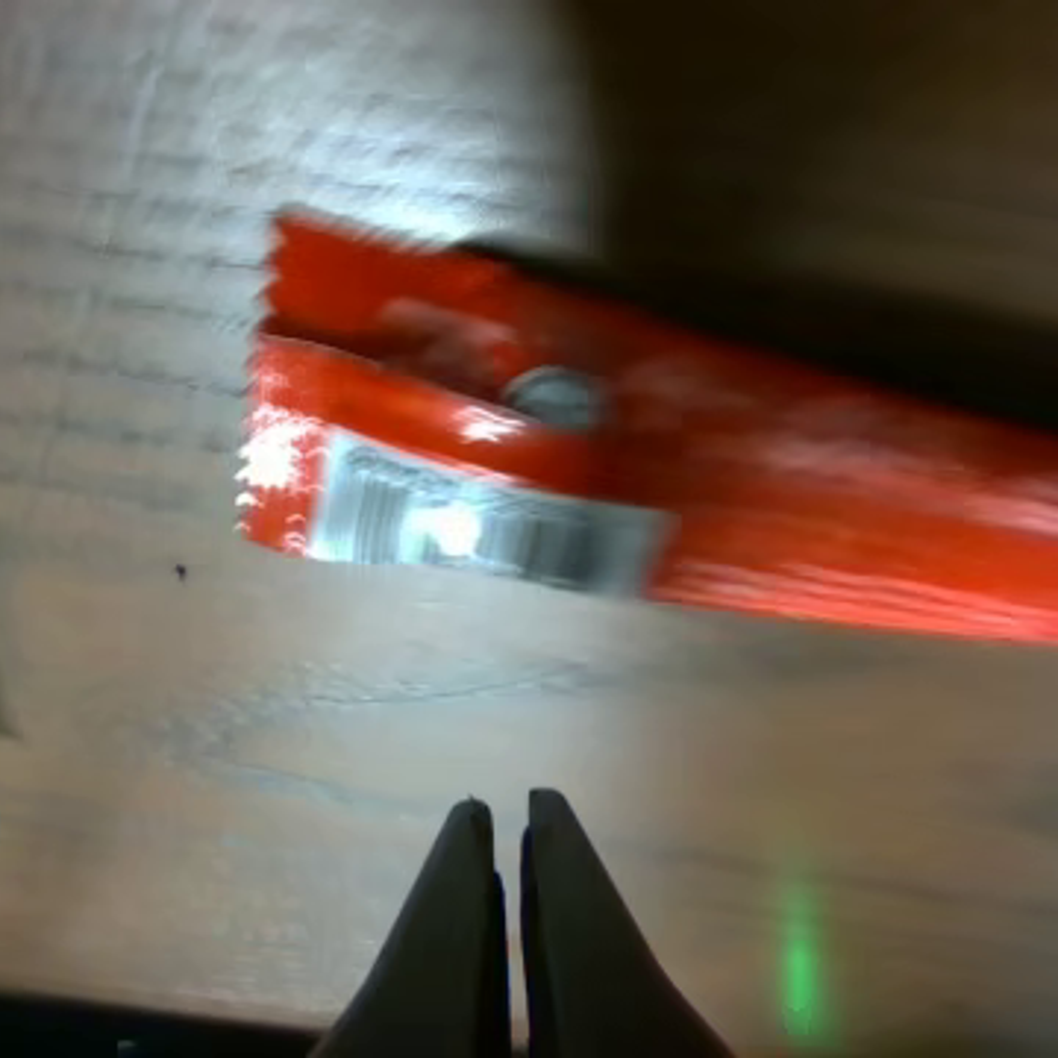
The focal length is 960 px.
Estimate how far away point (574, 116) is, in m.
0.073
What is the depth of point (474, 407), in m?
0.084
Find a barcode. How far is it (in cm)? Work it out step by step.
Position in the image: (412, 512)
Edges: (325, 494), (644, 574)
Apparent size = sqrt((644 - 325)^2 + (574 - 494)^2) = 329 px
Real size: about 3.2 cm
Distance from the camera = focal length * real size / apparent size = 960 * 3.2 / 329 = 9.3 cm
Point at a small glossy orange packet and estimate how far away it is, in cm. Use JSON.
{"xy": [504, 430], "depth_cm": 8.4}
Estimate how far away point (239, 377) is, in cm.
9.5
